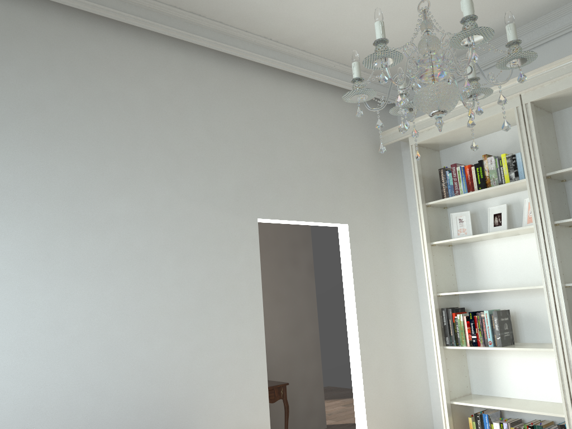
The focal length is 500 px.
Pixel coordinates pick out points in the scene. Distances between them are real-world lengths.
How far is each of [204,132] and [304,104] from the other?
1007 millimetres

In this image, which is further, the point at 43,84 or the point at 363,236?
the point at 363,236

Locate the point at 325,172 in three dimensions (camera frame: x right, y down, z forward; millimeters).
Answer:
(320, -338, 4020)

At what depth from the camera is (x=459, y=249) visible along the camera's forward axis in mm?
4168

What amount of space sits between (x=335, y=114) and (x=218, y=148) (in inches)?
49.9

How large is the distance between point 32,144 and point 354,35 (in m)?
2.37

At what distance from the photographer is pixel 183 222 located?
10.3ft

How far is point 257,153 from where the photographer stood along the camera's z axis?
11.9 feet

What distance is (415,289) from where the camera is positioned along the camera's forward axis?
175 inches

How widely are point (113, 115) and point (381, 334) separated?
264cm

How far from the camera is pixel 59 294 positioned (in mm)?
2622

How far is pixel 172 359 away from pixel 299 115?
210cm

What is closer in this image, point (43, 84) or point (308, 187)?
point (43, 84)

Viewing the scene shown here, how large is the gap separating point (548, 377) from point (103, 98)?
356 cm

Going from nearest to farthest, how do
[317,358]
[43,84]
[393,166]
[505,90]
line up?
[43,84], [505,90], [393,166], [317,358]

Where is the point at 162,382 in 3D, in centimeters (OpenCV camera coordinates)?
(-71, 97, 287)

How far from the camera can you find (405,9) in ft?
11.3

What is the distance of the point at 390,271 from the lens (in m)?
4.28

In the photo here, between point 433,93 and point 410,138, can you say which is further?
point 410,138

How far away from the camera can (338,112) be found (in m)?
4.25

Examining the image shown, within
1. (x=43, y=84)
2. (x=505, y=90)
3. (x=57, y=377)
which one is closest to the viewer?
(x=57, y=377)

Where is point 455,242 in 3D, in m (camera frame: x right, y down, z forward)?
(1.37, 0.23, 3.99)

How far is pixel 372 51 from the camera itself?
157 inches
